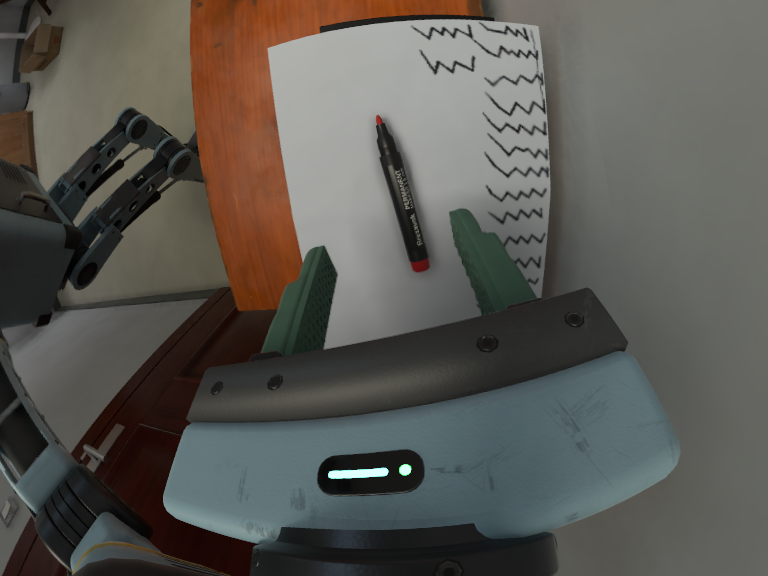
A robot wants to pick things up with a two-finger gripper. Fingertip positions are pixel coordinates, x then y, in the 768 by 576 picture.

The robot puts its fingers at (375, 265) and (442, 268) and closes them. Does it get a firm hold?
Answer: No

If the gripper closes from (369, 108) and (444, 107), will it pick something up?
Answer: No

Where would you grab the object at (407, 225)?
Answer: [[376, 201], [426, 187]]

